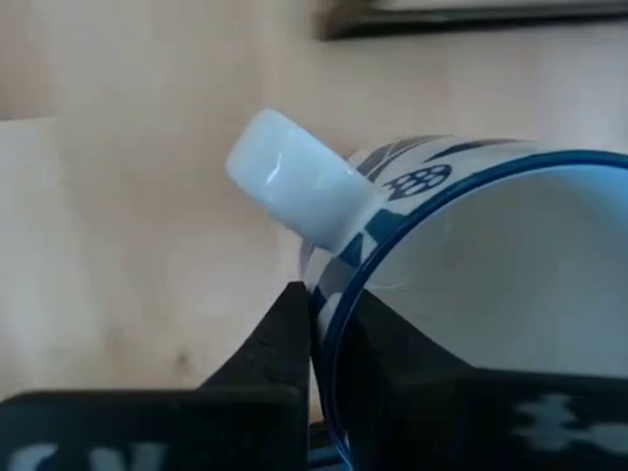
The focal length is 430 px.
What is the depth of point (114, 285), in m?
0.21
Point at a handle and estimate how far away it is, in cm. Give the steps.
Position in the image: (315, 195)
Edge pixels: (274, 218), (327, 148)
Size in pixels = sqrt((327 - 274)^2 + (218 - 148)^2) = 88 px
Real size ≈ 1.7 cm
Depth = focal length * real size / size in pixels = 430 * 1.7 / 88 = 8.3 cm
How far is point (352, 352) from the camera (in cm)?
7.1
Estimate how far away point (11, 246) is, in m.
0.20
